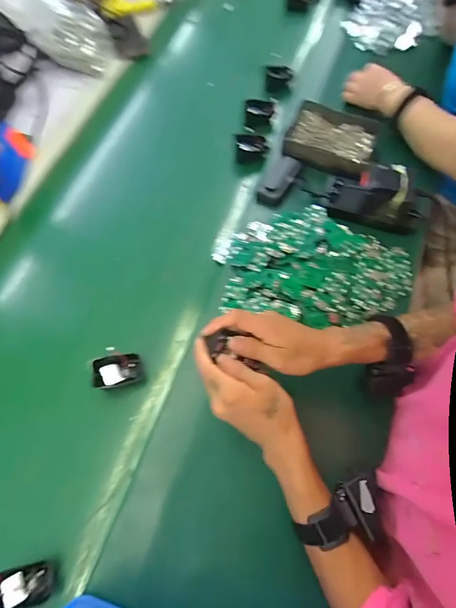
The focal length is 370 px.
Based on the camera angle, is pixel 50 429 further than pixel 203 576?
Yes

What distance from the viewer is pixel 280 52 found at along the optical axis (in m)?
1.12

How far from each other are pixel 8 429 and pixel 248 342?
771 mm

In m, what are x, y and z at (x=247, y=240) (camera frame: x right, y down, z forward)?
(0.033, -0.105, 0.617)

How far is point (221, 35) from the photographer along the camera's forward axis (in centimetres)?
105.1

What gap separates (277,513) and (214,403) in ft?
0.72

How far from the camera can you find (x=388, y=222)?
24.05 inches

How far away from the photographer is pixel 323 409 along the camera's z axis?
55.0 cm

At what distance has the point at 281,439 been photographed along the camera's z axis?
40.1cm

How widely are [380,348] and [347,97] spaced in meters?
0.58

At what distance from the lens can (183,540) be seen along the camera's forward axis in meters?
0.46

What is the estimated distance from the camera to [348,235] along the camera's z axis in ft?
1.95

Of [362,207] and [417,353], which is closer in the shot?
[417,353]

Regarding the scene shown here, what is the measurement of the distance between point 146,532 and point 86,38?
38.51 inches

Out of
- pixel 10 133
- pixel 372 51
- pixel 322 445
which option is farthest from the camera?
pixel 372 51

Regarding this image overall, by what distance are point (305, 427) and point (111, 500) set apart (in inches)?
10.89

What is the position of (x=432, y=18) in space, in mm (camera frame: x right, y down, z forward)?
(489, -683, 886)

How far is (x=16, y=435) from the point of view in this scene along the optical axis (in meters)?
0.90

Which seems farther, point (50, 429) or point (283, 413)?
point (50, 429)

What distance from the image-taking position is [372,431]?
0.52 meters

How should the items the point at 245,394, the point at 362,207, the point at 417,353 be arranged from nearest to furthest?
the point at 245,394
the point at 417,353
the point at 362,207

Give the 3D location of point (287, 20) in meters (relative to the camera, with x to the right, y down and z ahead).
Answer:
(0.163, -0.780, 1.019)

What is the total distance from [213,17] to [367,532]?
1.19 m
